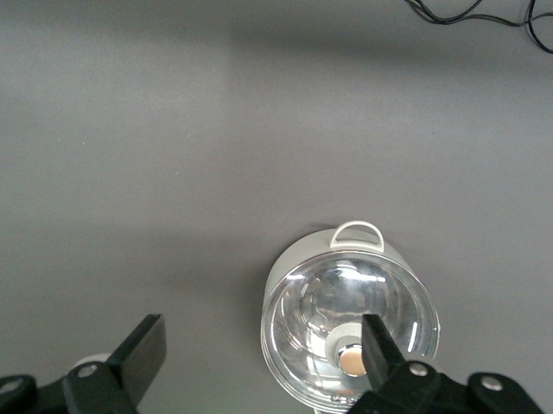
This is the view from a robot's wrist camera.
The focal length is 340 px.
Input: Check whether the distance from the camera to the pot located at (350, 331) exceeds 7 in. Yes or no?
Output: yes
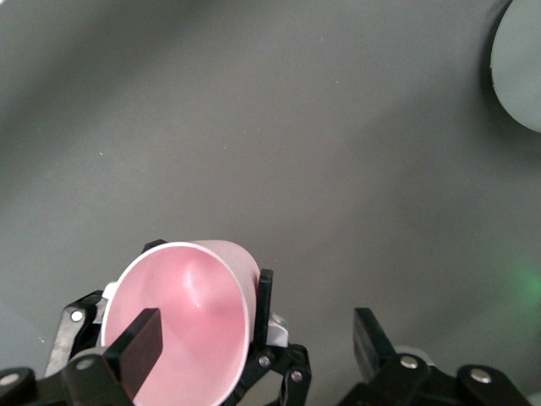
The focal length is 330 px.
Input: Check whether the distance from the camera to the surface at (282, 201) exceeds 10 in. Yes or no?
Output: yes
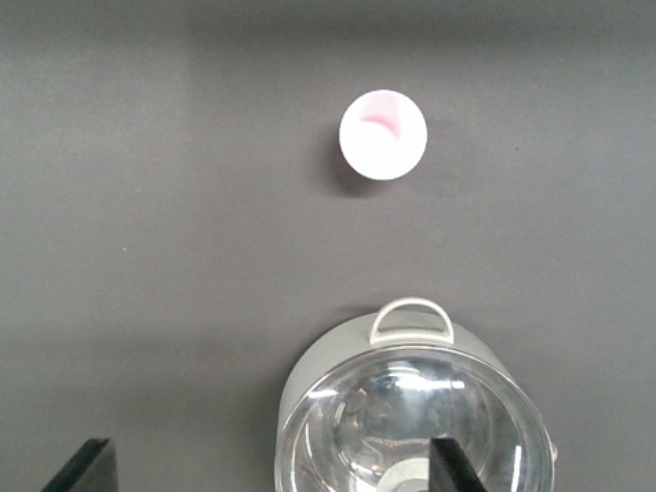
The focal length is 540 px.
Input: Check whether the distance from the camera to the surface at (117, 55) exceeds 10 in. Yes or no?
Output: yes
